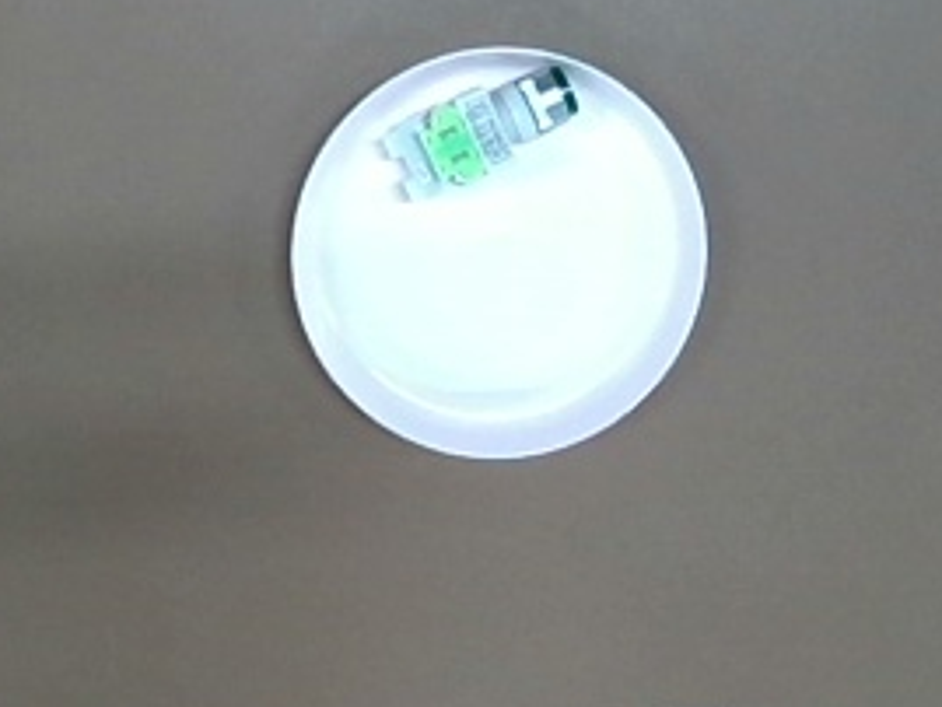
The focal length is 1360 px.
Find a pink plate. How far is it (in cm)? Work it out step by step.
Location: (520, 330)
Edges: (351, 400), (646, 106)
Apparent size = √((646 - 351)² + (400 - 106)²) = 416 px
Actual size ≈ 18.5 cm
Distance = focal length × actual size / apparent size = 1360 × 18.5 / 416 = 60.5 cm
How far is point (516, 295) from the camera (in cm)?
61.8
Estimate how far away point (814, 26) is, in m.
0.606
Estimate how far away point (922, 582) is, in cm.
64.1
